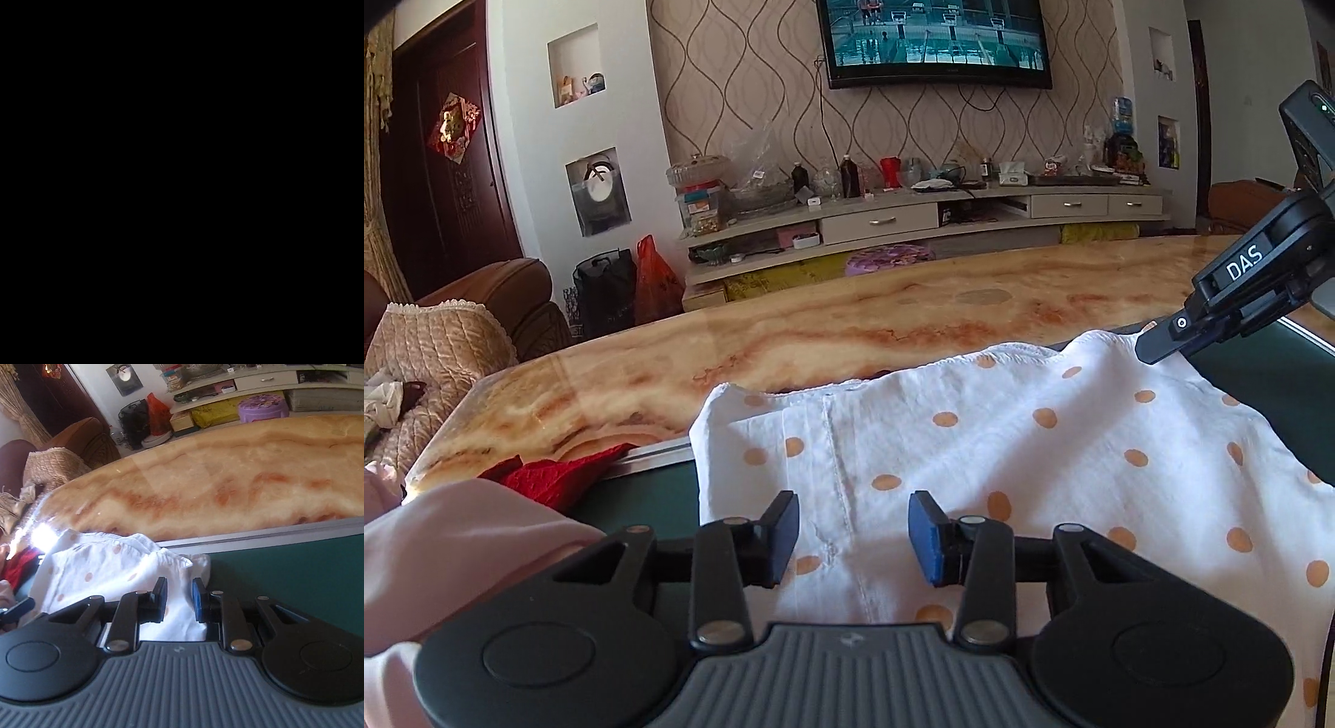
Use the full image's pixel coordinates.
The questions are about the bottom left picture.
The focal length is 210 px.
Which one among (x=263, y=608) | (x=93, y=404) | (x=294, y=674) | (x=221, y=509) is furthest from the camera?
(x=93, y=404)

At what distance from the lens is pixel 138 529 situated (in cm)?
28.0

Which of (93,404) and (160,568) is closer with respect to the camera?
(160,568)

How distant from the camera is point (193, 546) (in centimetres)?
20.9

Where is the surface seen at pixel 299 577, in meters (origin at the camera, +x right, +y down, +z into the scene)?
(0.094, 0.026, 0.147)

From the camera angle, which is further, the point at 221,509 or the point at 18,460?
the point at 18,460

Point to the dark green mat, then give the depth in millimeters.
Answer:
(318, 577), 140 millimeters

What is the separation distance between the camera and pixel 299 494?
0.679 feet

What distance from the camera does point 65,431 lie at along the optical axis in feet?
3.599

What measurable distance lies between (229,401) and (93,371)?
1.360 metres

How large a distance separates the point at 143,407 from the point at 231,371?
0.824 metres

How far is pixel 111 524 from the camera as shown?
316 mm

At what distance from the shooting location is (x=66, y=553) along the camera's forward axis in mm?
283

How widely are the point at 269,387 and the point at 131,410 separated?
1.188 metres

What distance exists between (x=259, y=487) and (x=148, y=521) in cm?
15.3

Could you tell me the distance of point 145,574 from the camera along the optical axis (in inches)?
6.72

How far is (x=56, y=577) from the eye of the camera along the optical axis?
0.869ft

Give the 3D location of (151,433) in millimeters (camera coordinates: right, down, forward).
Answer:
(-265, -980, 1617)
